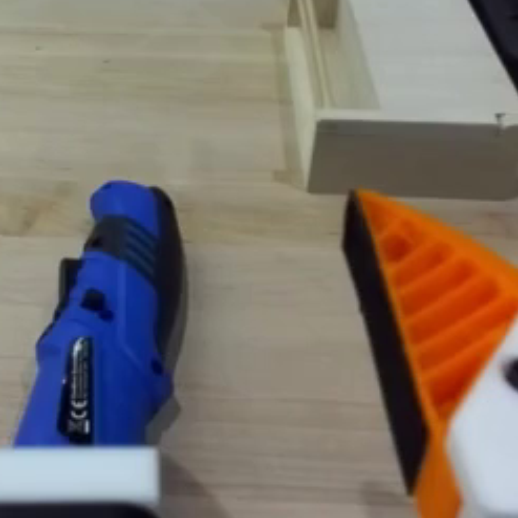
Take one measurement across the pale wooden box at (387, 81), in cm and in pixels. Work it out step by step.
Physical size ≈ 14.5 cm
Edges: (283, 78), (511, 86)
Size in pixels = √((511 - 283)² + (86 - 78)²) = 228 px
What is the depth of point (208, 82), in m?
0.522
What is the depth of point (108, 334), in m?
0.306
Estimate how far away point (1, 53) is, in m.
0.553
